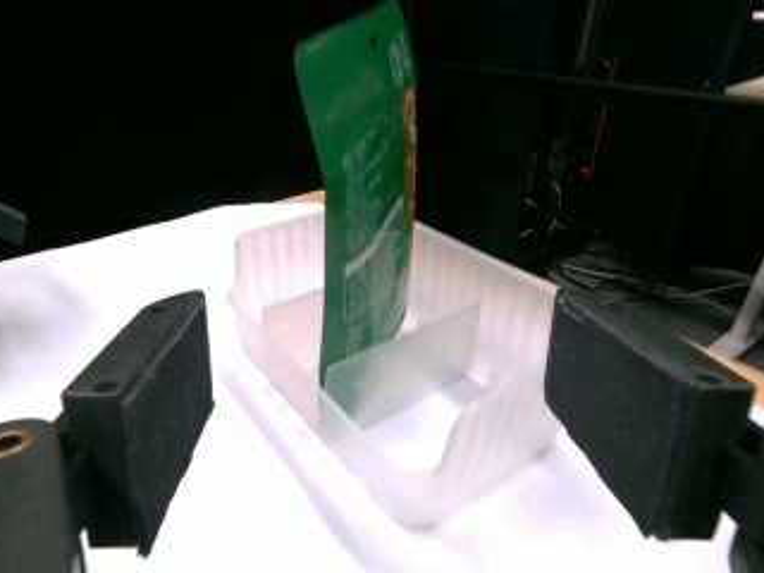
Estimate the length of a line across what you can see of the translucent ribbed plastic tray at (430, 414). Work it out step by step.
True size ≈ 15.8 cm
Edges: (306, 418), (489, 258)
Apparent size = sqrt((489 - 306)^2 + (418 - 258)^2) = 243 px
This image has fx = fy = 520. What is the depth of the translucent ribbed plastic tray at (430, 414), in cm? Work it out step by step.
Depth = focal length * true size / apparent size = 520 * 15.8 / 243 = 33.8 cm
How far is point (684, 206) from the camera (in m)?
1.487
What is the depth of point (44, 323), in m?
0.444
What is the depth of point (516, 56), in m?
1.447
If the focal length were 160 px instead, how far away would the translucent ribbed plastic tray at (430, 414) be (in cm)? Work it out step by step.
Depth = focal length * true size / apparent size = 160 * 15.8 / 243 = 10.4 cm
